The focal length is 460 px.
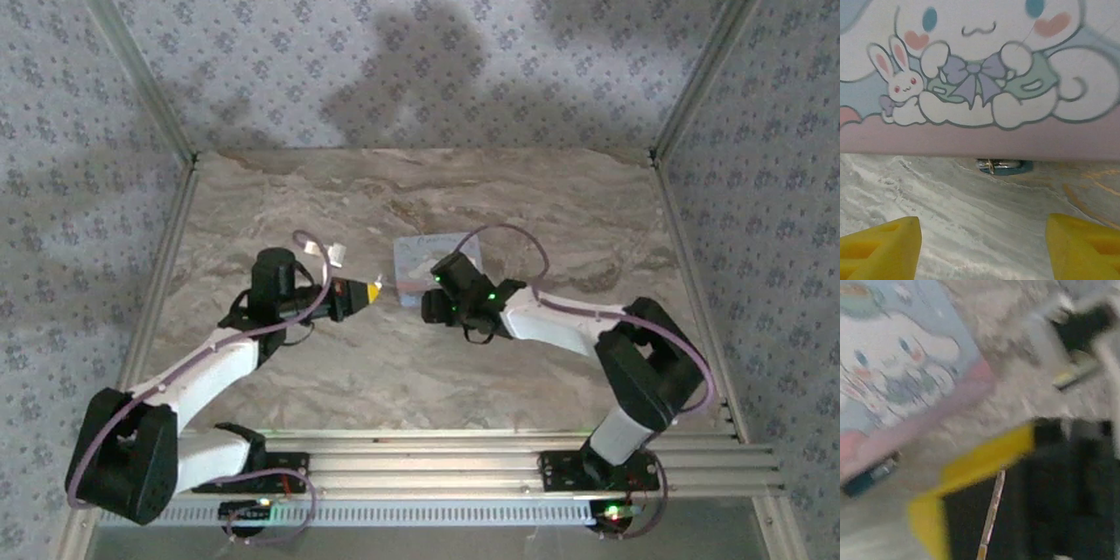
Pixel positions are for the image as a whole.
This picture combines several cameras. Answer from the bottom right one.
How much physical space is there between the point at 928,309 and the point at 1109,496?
0.166 meters

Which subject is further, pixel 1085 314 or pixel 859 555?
pixel 859 555

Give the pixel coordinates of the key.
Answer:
[987, 527]

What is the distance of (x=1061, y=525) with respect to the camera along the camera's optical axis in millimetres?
185

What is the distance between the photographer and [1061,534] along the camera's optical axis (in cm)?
18.6

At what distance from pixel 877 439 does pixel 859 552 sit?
8.8cm

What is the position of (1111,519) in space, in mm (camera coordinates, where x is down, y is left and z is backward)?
(38, -50, -176)

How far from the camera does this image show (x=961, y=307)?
46.8 centimetres

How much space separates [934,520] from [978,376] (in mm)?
119

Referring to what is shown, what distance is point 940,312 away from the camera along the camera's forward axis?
29.2 centimetres

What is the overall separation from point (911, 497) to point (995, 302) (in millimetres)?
297

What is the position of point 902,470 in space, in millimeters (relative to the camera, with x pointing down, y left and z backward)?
(35, 53, -311)

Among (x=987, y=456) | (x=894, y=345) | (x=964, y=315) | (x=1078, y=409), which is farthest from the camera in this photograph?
(x=1078, y=409)

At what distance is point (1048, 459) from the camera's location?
0.603 ft

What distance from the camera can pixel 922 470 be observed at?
32.5 centimetres

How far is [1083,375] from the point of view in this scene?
197mm

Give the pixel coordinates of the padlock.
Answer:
(869,478)

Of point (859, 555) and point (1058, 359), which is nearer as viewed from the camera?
point (1058, 359)

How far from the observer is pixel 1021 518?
183mm
